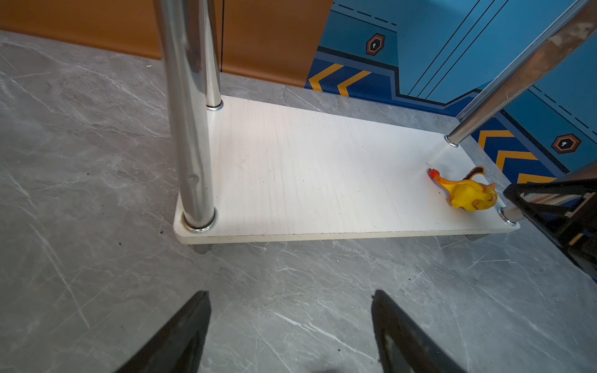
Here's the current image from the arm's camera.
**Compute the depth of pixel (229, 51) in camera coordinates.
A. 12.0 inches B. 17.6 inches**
B.

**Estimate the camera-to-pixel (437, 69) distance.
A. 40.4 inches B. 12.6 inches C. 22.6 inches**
C.

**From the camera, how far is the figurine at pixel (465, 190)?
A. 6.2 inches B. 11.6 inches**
B.

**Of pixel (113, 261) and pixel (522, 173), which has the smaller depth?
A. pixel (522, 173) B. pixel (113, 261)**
B.

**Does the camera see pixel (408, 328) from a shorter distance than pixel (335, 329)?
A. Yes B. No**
A.

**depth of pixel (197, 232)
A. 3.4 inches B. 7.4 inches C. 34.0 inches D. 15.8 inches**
B.

